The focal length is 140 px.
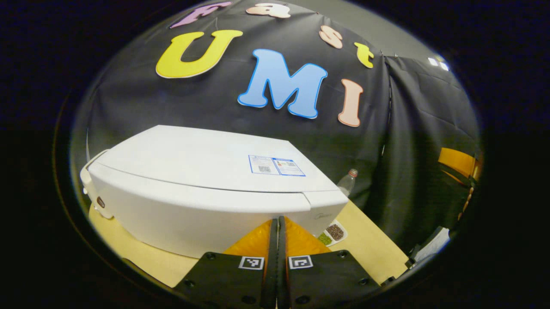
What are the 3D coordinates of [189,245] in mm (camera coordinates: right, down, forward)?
(-142, 166, 149)

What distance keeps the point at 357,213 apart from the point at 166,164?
0.704 m

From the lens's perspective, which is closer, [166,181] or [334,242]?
[166,181]

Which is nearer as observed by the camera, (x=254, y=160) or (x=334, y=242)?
(x=254, y=160)

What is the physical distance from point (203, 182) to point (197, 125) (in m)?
0.420

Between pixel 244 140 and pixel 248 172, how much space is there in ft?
0.509

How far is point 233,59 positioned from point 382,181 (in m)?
1.112

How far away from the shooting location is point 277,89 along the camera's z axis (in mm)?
497

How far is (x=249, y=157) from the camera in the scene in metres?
0.248

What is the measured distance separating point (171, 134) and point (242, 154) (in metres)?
0.195

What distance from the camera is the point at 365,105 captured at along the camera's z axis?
0.645 meters

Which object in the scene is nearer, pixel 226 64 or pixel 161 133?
pixel 161 133

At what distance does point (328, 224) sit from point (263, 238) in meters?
0.157

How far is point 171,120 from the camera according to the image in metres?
0.407

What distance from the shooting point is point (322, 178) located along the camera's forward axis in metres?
0.235

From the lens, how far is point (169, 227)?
0.122m

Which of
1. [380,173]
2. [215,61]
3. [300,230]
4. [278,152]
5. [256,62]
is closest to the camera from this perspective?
[300,230]

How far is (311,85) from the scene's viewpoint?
524 millimetres

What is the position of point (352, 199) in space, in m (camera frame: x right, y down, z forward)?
(0.533, 0.325, 0.792)

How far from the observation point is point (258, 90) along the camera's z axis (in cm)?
47.9

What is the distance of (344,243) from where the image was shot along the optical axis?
13.44 inches

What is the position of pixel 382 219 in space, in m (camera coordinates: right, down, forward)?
(0.717, 0.470, 0.610)

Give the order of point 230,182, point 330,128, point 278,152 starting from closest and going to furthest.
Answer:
point 230,182
point 278,152
point 330,128
